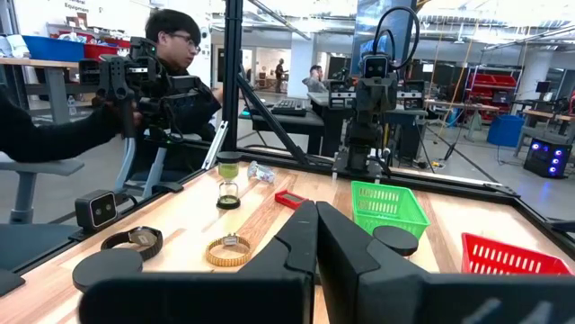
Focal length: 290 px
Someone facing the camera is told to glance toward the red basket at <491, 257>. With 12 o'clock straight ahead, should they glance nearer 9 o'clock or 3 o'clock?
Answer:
9 o'clock
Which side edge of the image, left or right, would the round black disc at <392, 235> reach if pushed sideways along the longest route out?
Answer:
left
